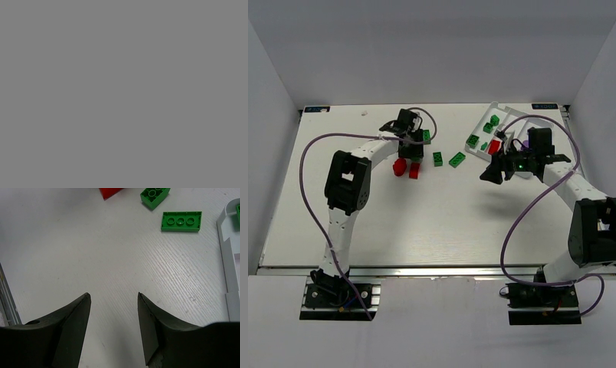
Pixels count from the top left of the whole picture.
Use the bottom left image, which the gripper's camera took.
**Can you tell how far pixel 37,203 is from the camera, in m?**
0.385 meters.

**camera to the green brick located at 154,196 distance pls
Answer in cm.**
26.7 centimeters.

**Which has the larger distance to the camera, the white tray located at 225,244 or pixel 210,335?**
The white tray located at 225,244.

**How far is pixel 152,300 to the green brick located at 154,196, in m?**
0.190 meters.

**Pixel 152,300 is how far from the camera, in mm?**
258 millimeters.

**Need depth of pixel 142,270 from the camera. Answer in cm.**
27.2 centimeters.

